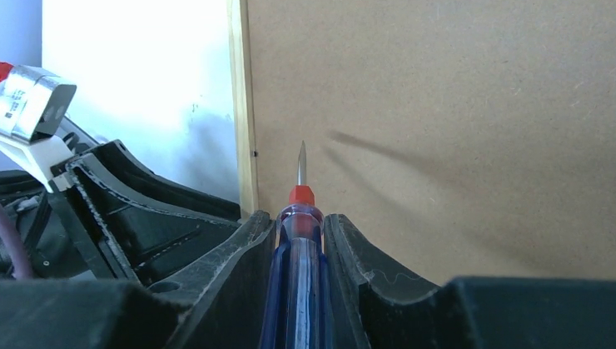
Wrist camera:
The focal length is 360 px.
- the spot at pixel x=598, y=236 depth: 6.6 in
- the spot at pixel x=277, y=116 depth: 10.8 in
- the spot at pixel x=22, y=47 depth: 21.5 in
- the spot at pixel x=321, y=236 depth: 5.3 in
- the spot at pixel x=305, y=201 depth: 6.0 in
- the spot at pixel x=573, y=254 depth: 6.9 in
